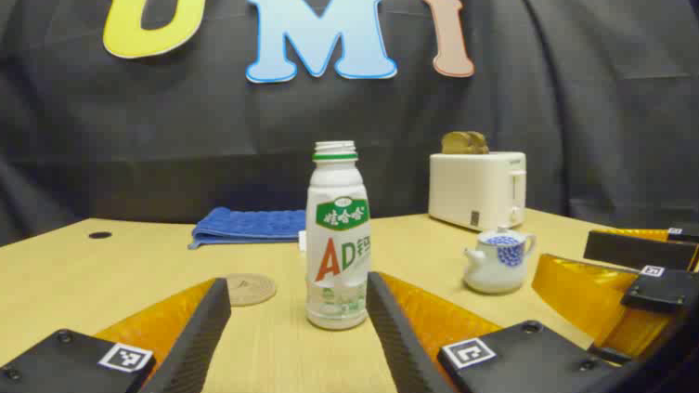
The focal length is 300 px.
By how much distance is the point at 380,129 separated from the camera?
27.92 inches

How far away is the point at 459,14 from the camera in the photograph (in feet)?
2.34

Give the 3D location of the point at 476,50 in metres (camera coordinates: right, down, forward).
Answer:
(0.413, -0.468, 0.743)

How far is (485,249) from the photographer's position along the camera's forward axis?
33.6 centimetres

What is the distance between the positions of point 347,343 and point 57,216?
0.88 m

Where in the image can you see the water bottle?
[337, 241]

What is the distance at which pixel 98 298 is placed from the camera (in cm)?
27.1

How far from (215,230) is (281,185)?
20.7 centimetres

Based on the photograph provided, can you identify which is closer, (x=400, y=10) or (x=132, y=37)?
(x=132, y=37)

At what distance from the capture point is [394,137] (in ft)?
2.37

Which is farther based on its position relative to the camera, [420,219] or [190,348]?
[420,219]

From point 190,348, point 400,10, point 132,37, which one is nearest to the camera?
point 190,348

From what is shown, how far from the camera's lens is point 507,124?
2.630 feet

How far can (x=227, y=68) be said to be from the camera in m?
0.60

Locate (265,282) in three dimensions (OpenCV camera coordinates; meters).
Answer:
(-0.114, 0.144, 0.399)

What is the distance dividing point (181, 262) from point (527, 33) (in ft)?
4.20

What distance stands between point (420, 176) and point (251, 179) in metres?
0.43

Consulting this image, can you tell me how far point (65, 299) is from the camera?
236 mm
